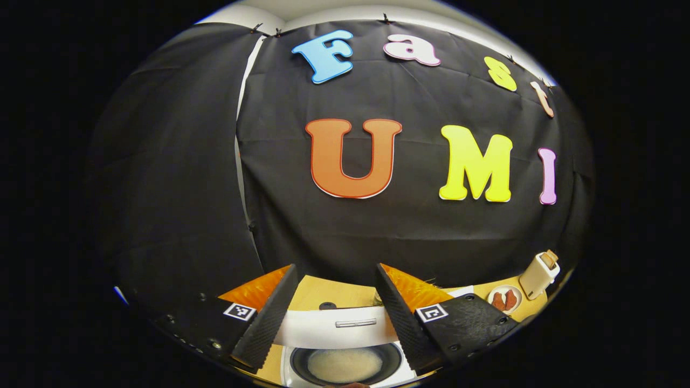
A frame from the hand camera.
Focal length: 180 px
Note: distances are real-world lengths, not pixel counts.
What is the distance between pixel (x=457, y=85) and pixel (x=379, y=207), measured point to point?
~594mm

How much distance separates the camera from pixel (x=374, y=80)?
453mm or so.

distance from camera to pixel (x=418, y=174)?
I'd say 502mm.

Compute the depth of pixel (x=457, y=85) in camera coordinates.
Close to 390mm.

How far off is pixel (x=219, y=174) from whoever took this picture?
About 477mm.

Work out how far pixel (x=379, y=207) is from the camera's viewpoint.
543mm or so.

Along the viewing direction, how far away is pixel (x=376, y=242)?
Estimated at 567mm.

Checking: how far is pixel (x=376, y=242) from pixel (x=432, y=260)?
About 240mm.

